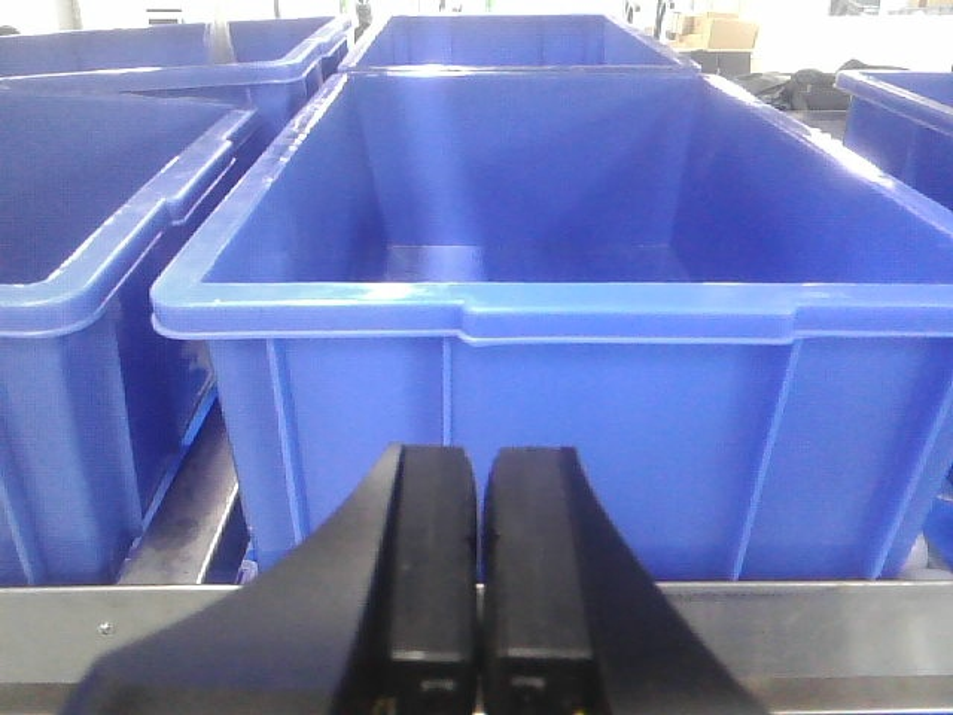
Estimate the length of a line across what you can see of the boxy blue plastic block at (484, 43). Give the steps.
Real span: about 34.0 cm
Endpoints: (359, 43), (658, 43)
Apparent span = 658 - 359 = 299 px
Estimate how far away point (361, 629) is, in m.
0.070
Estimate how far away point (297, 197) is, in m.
0.441
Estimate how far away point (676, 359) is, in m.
0.287
